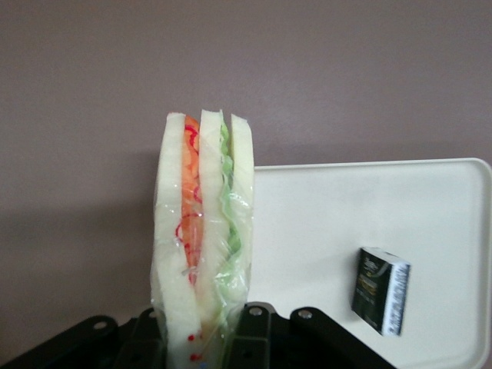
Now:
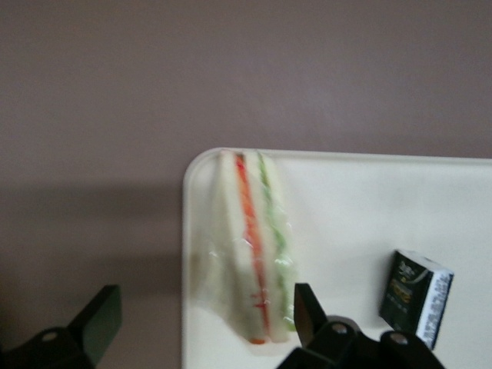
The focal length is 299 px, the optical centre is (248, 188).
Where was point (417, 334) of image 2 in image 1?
[385, 322]
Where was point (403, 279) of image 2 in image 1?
[368, 273]
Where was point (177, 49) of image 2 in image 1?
[144, 79]
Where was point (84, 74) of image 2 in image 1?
[55, 107]
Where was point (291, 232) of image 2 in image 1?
[264, 240]
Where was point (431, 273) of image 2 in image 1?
[390, 265]
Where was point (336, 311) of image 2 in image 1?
hidden
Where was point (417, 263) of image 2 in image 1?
[379, 257]
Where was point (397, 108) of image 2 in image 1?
[349, 120]
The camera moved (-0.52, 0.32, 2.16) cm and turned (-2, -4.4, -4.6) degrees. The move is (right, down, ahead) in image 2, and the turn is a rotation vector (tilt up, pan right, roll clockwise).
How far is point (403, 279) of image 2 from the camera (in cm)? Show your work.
In image 1: (368, 273)
Lens distortion: small
With the camera's turn undone = (368, 273) rotated by (2, 4.4, 4.6) degrees = (387, 275)
Shift in x = 387 - 403 = -16 px
Pixels from centre = 387 - 248 = 139 px
Depth = (focal length × move right - pixels from centre × move ahead) / shift = (299 × (-0.52) - 139 × 2.16) / (-16) = (-155.48 - 300.24) / (-16) = -455.72 / (-16) = 28.5 cm
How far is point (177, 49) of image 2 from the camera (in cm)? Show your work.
In image 1: (144, 79)
Lens distortion: small
With the camera's turn undone = (144, 79) rotated by (2, 4.4, 4.6) degrees = (177, 63)
Shift in y = 63 - 49 = 14 px
Pixels from centre = 63 - 188 = -125 px
Depth = (focal length × move down - pixels from centre × move ahead) / shift = (299 × 0.32 - (-125) × 2.16) / 14 = (95.68 - (-270)) / 14 = 365.68 / 14 = 26.1 cm
